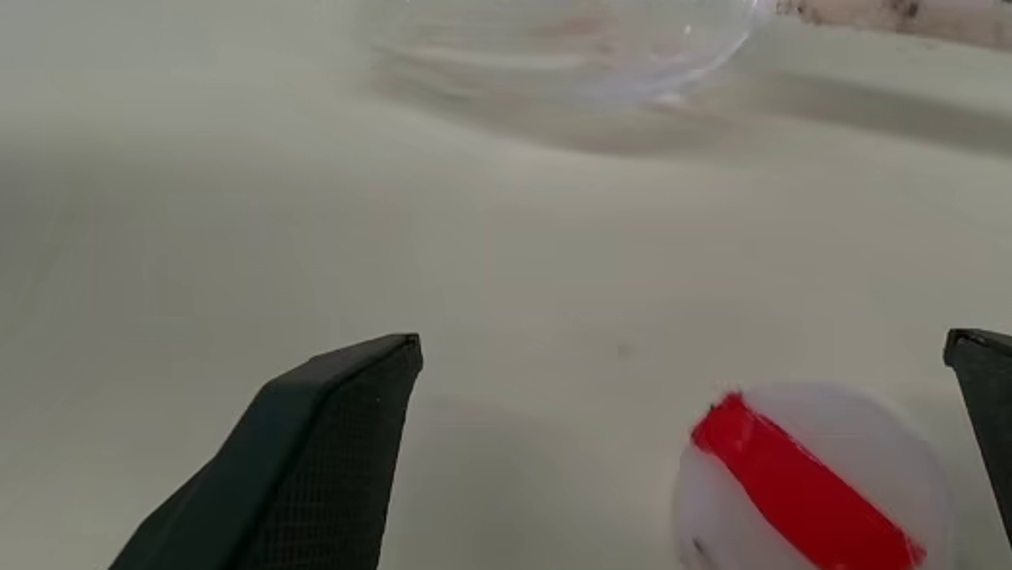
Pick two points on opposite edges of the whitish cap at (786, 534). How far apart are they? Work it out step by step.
True size ~ 3.6 cm
Edges: (678, 542), (950, 523)
Size in the image = sqrt((950 - 678)**2 + (542 - 523)**2) = 273 px
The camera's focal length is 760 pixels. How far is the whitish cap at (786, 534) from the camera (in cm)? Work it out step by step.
Distance from the camera = focal length * true size / size in the image = 760 * 3.6 / 273 = 10.0 cm
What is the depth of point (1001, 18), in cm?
16.0
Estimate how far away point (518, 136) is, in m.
0.167
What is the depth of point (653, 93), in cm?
17.2
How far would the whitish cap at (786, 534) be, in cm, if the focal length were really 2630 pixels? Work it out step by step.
Distance from the camera = focal length * true size / size in the image = 2630 * 3.6 / 273 = 34.7 cm
